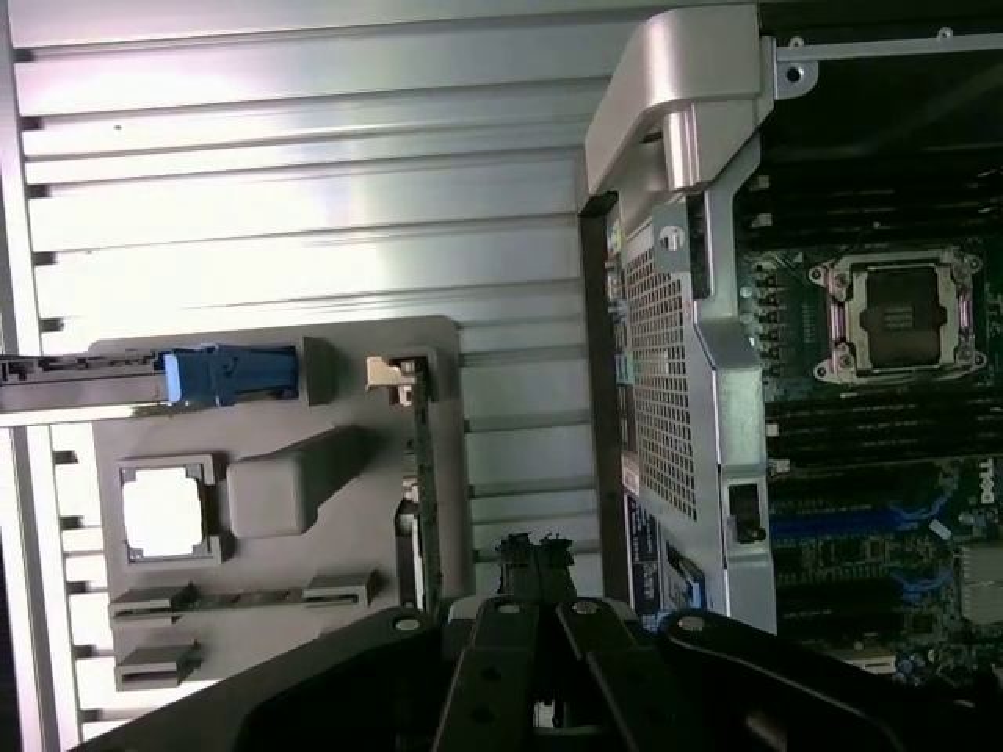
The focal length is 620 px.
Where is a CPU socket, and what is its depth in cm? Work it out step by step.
Location: (900, 306)
Edge pixels: (830, 321), (972, 314)
Span in the image = √((972 − 830)² + (321 − 314)²) = 142 px
True span ≈ 8.4 cm
Distance = focal length × true span / span in the image = 620 × 8.4 / 142 = 36.7 cm
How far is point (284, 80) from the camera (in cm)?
36.3
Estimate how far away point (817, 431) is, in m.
0.353
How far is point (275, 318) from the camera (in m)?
0.369
